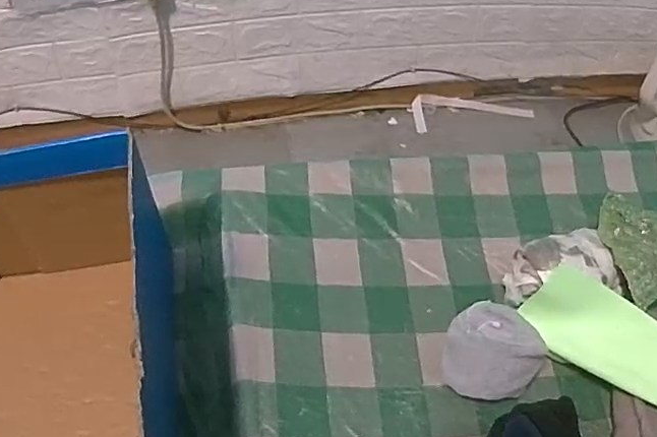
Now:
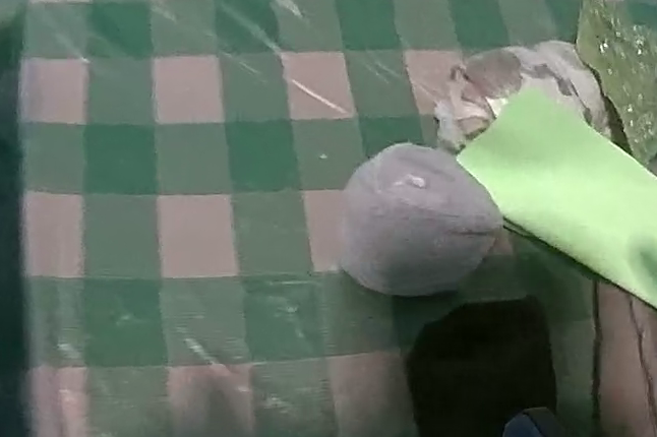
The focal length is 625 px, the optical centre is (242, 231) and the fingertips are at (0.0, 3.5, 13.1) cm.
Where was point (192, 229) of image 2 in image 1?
[345, 355]
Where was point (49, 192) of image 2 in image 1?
[250, 326]
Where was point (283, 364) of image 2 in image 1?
out of view
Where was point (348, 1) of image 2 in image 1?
[444, 202]
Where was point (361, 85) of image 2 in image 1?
[453, 263]
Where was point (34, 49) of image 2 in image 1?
[230, 225]
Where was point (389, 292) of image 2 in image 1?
[475, 397]
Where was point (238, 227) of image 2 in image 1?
[375, 355]
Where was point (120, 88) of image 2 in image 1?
[292, 258]
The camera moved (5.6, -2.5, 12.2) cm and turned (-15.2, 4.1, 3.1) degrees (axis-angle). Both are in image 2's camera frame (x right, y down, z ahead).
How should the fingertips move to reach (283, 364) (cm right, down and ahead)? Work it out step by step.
In image 1: out of view, so can't triangulate
Depth by eye ≈ 22.8 cm
Right of the camera = (x - centre x) * depth / focal length = (283 - 242) * 22.8 / 625 = 1.5 cm
Down from the camera = (y - centre y) * depth / focal length = (364 - 231) * 22.8 / 625 = 4.9 cm
Offset = (right, down, depth) - fingertips = (1.5, 4.9, 22.8) - (0.0, 3.5, 13.1) = (1.5, 1.4, 9.7) cm
Would the fingertips close on that exact spot? no
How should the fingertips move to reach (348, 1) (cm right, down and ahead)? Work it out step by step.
In image 1: (444, 202)
Lens distortion: too large to triangulate
Depth by eye ≈ 28.8 cm
Right of the camera ≈ 5.2 cm
Down from the camera ≈ -11.2 cm
Offset = (right, down, depth) - fingertips = (5.2, -11.2, 28.8) - (0.0, 3.5, 13.1) = (5.2, -14.7, 15.7) cm
Would the fingertips close on that exact spot? no
